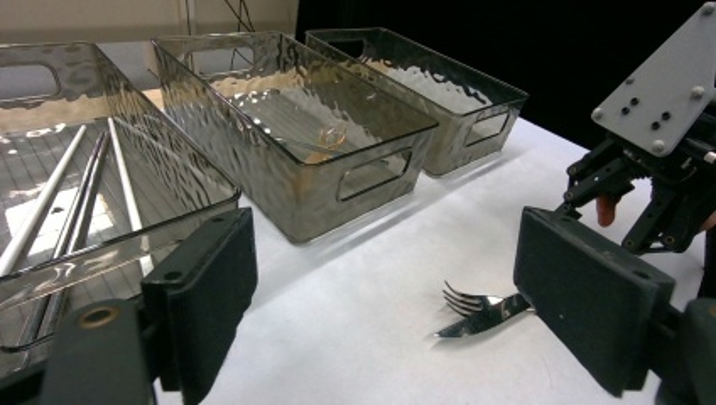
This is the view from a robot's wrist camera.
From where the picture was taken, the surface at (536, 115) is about 89.3 cm away.
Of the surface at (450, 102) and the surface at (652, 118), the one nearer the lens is the surface at (652, 118).
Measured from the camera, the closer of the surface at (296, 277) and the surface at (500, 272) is the surface at (296, 277).
